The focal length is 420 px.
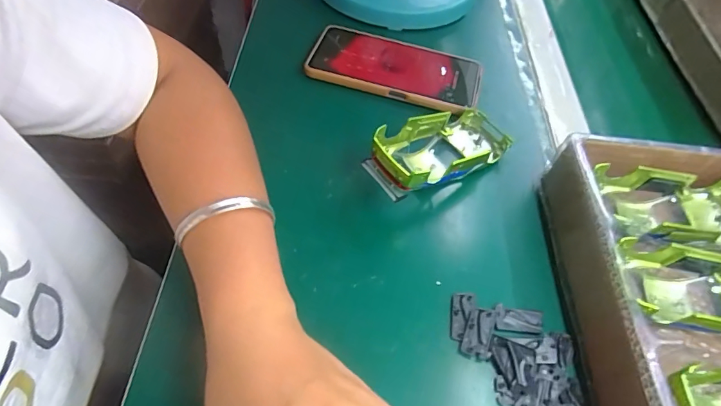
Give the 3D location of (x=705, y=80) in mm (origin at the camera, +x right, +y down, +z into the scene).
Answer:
(363, -128, 438)

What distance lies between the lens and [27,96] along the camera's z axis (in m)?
0.24

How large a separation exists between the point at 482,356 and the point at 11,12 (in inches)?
12.35

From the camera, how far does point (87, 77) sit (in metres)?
0.25

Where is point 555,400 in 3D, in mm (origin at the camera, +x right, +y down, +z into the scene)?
(120, 121, 251)

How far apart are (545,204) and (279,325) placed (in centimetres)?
23.5

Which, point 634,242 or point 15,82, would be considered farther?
point 634,242

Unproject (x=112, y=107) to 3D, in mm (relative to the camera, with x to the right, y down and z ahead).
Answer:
(-151, -58, 268)

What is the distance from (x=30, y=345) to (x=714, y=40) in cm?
60.7

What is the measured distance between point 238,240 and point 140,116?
11.9 centimetres

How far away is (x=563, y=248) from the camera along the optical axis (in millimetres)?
305

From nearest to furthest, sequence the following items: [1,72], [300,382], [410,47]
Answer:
[300,382]
[1,72]
[410,47]

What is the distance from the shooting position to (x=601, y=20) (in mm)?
638

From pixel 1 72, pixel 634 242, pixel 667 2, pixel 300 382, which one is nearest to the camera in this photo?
pixel 300 382

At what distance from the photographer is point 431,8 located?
0.46 meters

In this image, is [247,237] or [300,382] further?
[247,237]

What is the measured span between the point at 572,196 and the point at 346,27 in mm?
281

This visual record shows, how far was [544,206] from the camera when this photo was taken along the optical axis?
34.3 centimetres

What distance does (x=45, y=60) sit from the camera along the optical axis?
231 millimetres

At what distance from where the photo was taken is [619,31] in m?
0.59

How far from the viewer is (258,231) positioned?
0.26m

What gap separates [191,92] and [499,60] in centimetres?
32.7

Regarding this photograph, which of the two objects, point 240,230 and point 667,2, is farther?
point 667,2
